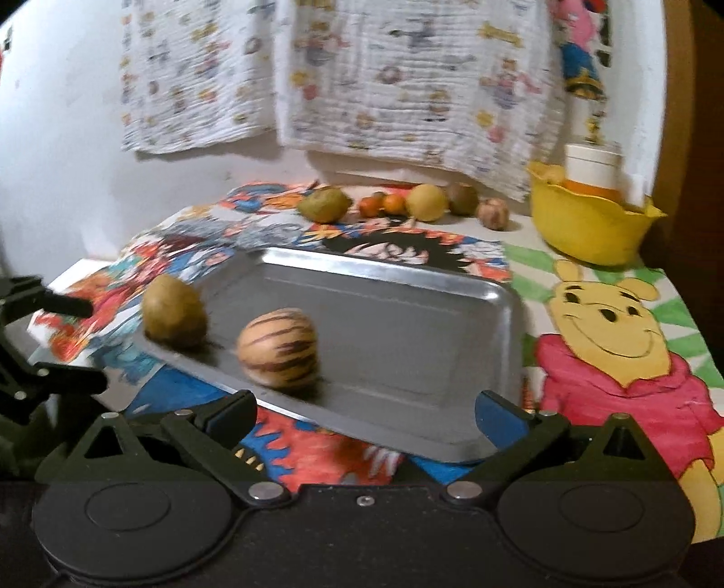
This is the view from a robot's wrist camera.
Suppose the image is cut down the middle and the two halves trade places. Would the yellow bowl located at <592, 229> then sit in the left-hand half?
yes
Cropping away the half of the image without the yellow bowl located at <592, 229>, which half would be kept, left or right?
right
